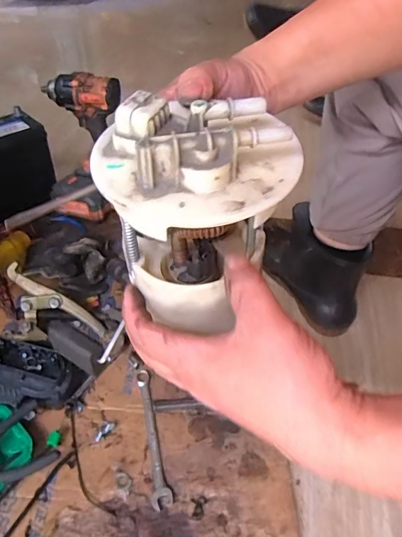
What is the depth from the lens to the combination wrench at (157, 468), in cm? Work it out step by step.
Edges: (146, 370), (162, 509)
Physical size across the line of sight ≈ 17.8 cm
Apparent size = √((162 − 146)² + (509 − 370)²) = 140 px
Focal length ≈ 440 px
Depth = focal length × physical size ÷ apparent size = 440 × 17.8 ÷ 140 = 55.9 cm
